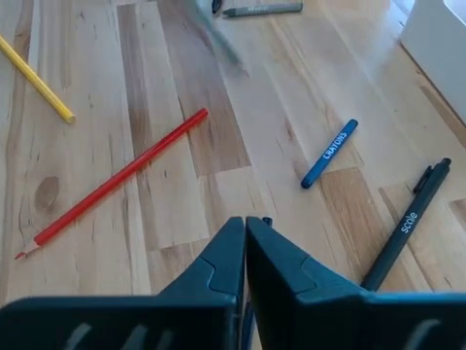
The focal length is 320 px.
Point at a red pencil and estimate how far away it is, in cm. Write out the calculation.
Position in the image: (109, 186)
Endpoints: (15, 259), (206, 111)
Span in pixels = √((206 − 15)² + (259 − 111)²) = 242 px
Real span ≈ 17.3 cm
Distance from the camera = focal length × real span / span in pixels = 320 × 17.3 / 242 = 22.9 cm
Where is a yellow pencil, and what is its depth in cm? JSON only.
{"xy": [59, 106], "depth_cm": 26.2}
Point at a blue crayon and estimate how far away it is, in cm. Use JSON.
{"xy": [312, 176], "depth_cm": 23.4}
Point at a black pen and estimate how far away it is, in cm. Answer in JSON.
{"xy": [435, 174], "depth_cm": 23.7}
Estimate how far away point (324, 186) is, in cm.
23.7
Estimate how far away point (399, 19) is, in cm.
34.1
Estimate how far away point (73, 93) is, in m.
0.276
